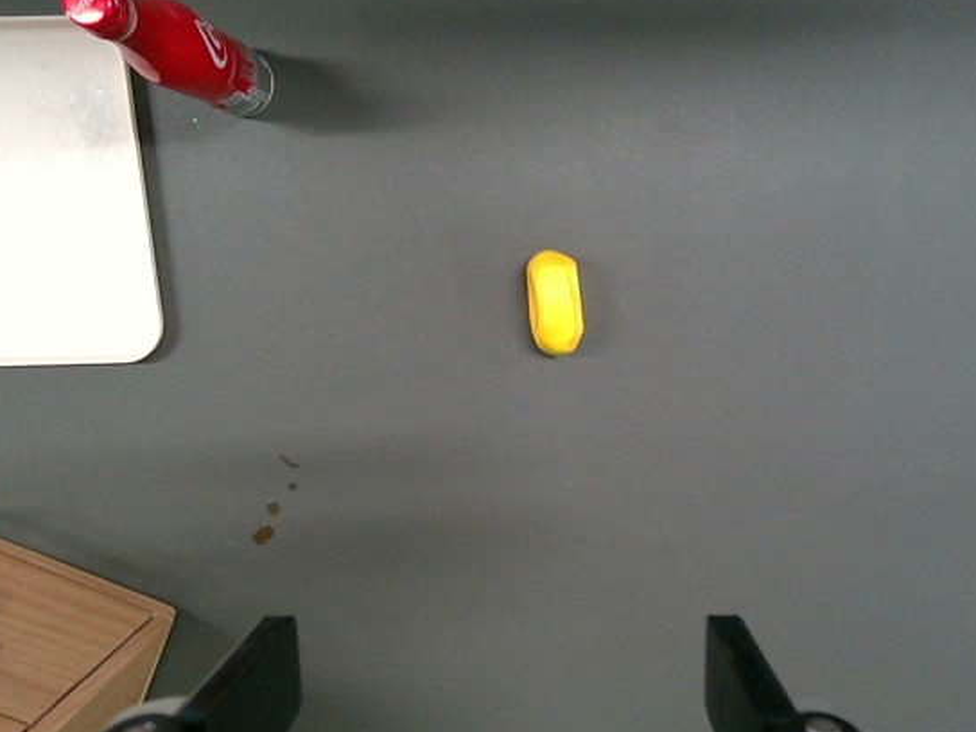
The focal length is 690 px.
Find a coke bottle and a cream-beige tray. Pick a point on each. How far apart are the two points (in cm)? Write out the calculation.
Coke bottle: at (182, 43), depth ≈ 41.6 cm
Cream-beige tray: at (45, 194), depth ≈ 55.4 cm
Offset in the image plane ≈ 18.9 cm
Depth offset = 55.4 - 41.6 = 13.8 cm
Straight-line distance = sqrt(offset in the image plane^2 + depth offset^2) = sqrt(18.9^2 + 13.8^2) = 23.4 cm
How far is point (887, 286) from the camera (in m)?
0.579
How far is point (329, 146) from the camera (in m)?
0.550
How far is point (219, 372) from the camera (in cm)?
58.6
